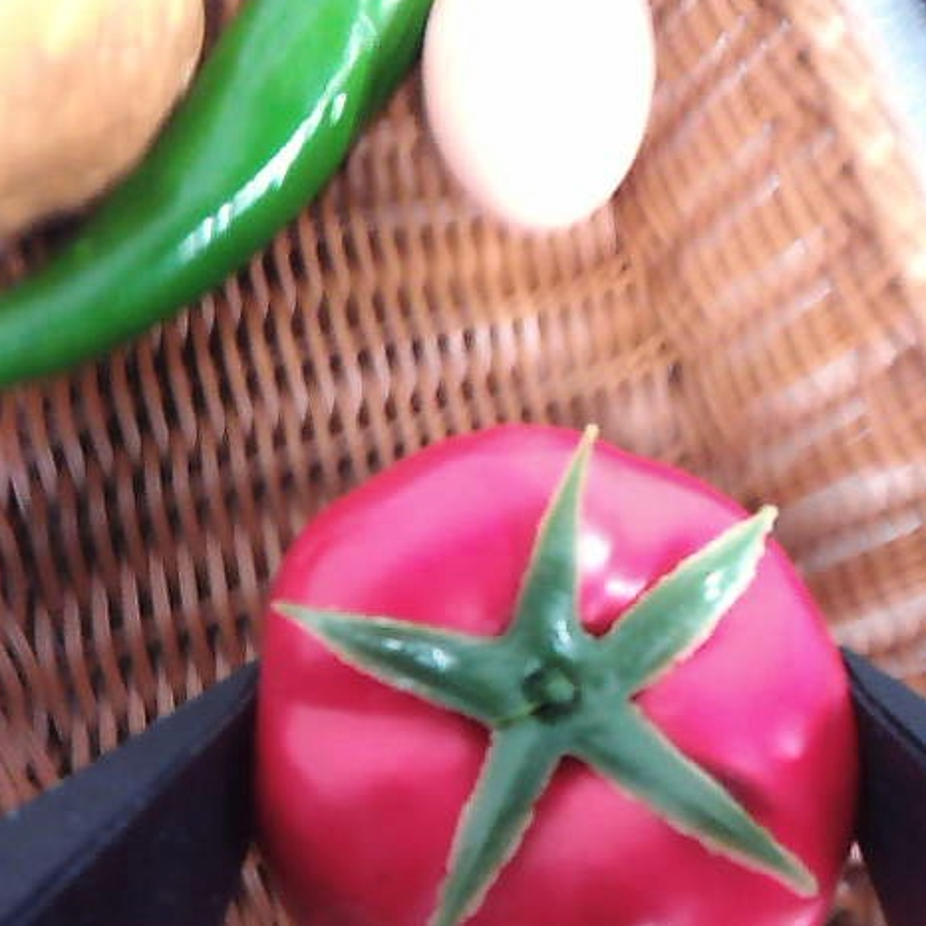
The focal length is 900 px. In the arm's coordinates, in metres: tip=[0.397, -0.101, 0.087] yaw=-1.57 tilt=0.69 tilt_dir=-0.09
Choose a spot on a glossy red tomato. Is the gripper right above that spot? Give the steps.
Glossy red tomato: at (561, 700)
Where the gripper would land: (562, 679)
Error right in the image ~ -0.002 m
Error up in the image ~ -0.005 m
Image right, in the arm's axes = (cos(yaw), sin(yaw)) = (cos(-1.57), sin(-1.57)) = (0.001, -1.000)
Image up, in the arm's axes = (-sin(yaw), cos(yaw)) = (1.000, 0.001)
Move = error right * image right + error up * image up = -0.002 * (0.001, -1.000) + (-0.005) * (1.000, 0.001) = (-0.005, 0.002) m
New position = tip + move = (0.397, -0.101) + (-0.005, 0.002) = (0.392, -0.099) m
Distance to move = sqrt((-0.005)**2 + 0.002**2) = 0.005 m
Lined up (within 0.02 m)? 0.005 < 0.02, so yes
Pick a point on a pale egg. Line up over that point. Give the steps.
Pale egg: at (539, 84)
Where the gripper would land: (562, 679)
Error right in the image ~ -0.003 m
Error up in the image ~ 0.104 m
Image right, in the arm's axes = (cos(yaw), sin(yaw)) = (cos(-1.57), sin(-1.57)) = (0.001, -1.000)
Image up, in the arm's axes = (-sin(yaw), cos(yaw)) = (1.000, 0.001)
Move = error right * image right + error up * image up = -0.003 * (0.001, -1.000) + 0.104 * (1.000, 0.001) = (0.104, 0.003) m
New position = tip + move = (0.397, -0.101) + (0.104, 0.003) = (0.501, -0.098) m
Distance to move = sqrt(0.104**2 + 0.003**2) = 0.104 m
Lined up to begin with (within 0.02 m)? 0.104 >= 0.02, so no
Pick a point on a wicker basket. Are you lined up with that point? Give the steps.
Wicker basket: at (503, 324)
Where the gripper would land: (562, 679)
Error right in the image ~ -0.008 m
Error up in the image ~ 0.076 m
Image right, in the arm's axes = (cos(yaw), sin(yaw)) = (cos(-1.57), sin(-1.57)) = (0.001, -1.000)
Image up, in the arm's axes = (-sin(yaw), cos(yaw)) = (1.000, 0.001)
Move = error right * image right + error up * image up = -0.008 * (0.001, -1.000) + 0.076 * (1.000, 0.001) = (0.076, 0.008) m
New position = tip + move = (0.397, -0.101) + (0.076, 0.008) = (0.473, -0.093) m
Distance to move = sqrt(0.076**2 + 0.008**2) = 0.076 m
Lined up (within 0.02 m)? 0.076 >= 0.02, so no
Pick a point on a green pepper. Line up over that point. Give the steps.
Green pepper: at (205, 183)
Where the gripper would land: (562, 679)
Error right in the image ~ -0.062 m
Error up in the image ~ 0.088 m
Image right, in the arm's axes = (cos(yaw), sin(yaw)) = (cos(-1.57), sin(-1.57)) = (0.001, -1.000)
Image up, in the arm's axes = (-sin(yaw), cos(yaw)) = (1.000, 0.001)
Move = error right * image right + error up * image up = -0.062 * (0.001, -1.000) + 0.088 * (1.000, 0.001) = (0.088, 0.062) m
New position = tip + move = (0.397, -0.101) + (0.088, 0.062) = (0.485, -0.039) m
Distance to move = sqrt(0.088**2 + 0.062**2) = 0.108 m
Lined up to begin with (within 0.02 m)? 0.108 >= 0.02, so no
